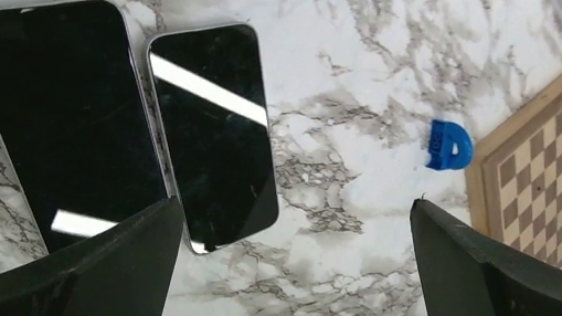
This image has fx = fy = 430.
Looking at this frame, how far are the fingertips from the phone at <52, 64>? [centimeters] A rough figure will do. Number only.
15

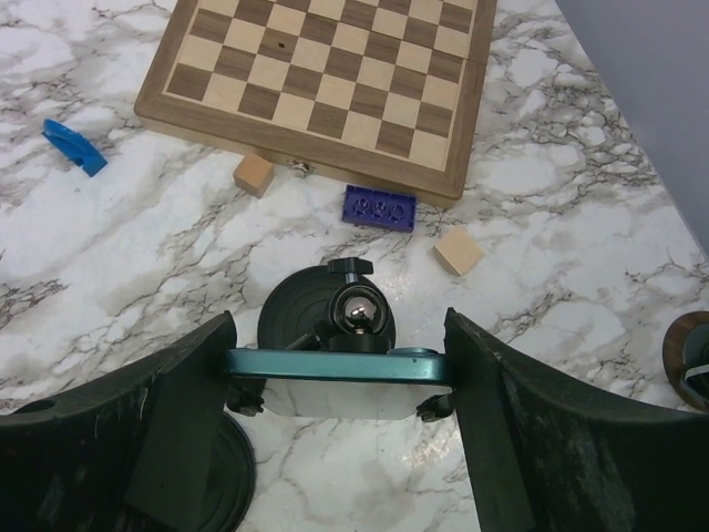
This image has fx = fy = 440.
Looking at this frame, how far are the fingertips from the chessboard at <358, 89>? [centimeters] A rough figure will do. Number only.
30

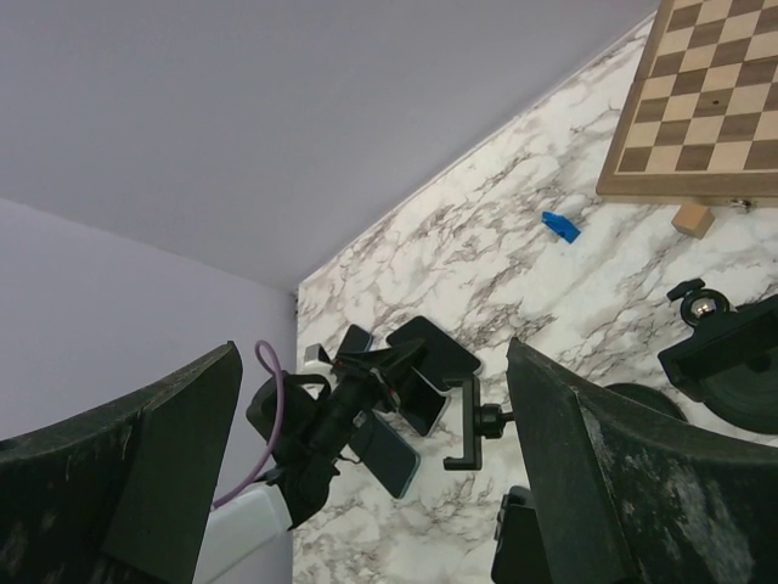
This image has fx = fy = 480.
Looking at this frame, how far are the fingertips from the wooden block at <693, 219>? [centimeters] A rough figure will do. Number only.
44

